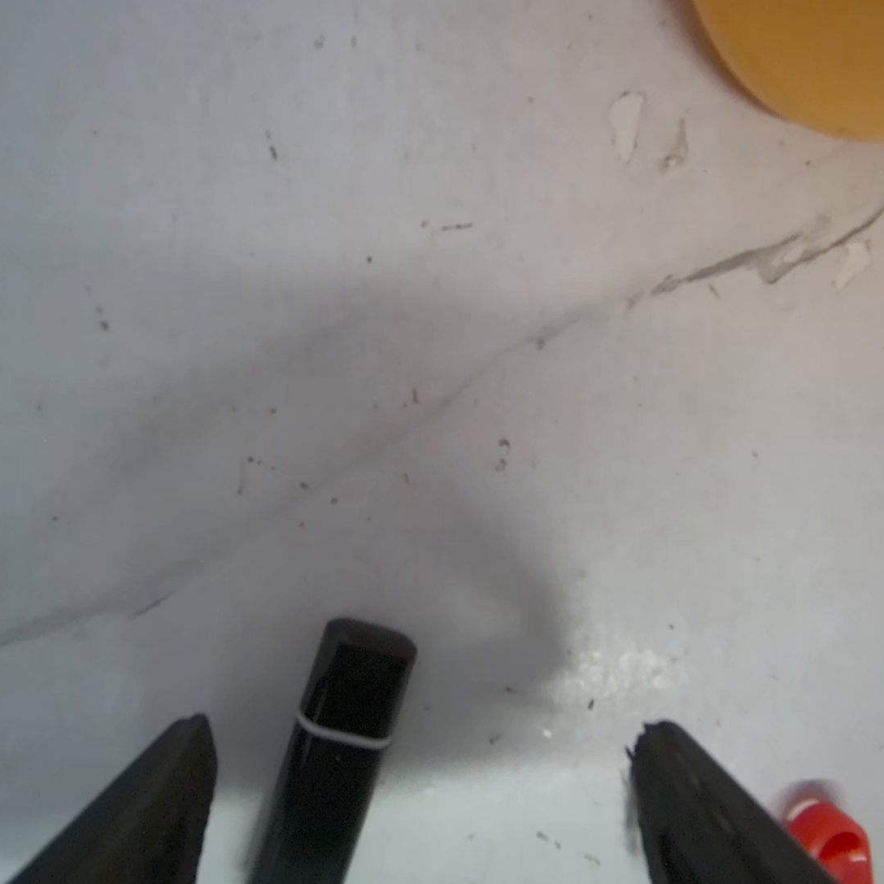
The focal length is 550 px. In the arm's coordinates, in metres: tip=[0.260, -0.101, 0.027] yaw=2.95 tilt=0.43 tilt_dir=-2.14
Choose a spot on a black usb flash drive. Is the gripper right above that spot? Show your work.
Black usb flash drive: pixel (331, 773)
Going straight down, the gripper lands at: (424, 710)
Error right in the picture ~ -0.018 m
Error up in the picture ~ -0.005 m
Picture right, in the arm's axes = (cos(yaw), sin(yaw)) = (cos(2.95), sin(2.95)) = (-0.982, 0.190)
Picture up, in the arm's axes = (-sin(yaw), cos(yaw)) = (-0.190, -0.982)
Move = error right * picture right + error up * picture up = -0.018 * (-0.982, 0.190) + (-0.005) * (-0.190, -0.982) = (0.019, 0.001) m
Target = tip + move = (0.260, -0.101) + (0.019, 0.001) = (0.279, -0.100) m
Length of the move = sqrt(0.019**2 + 0.001**2) = 0.019 m
Lined up (within 0.02 m)? 0.019 < 0.02, so yes
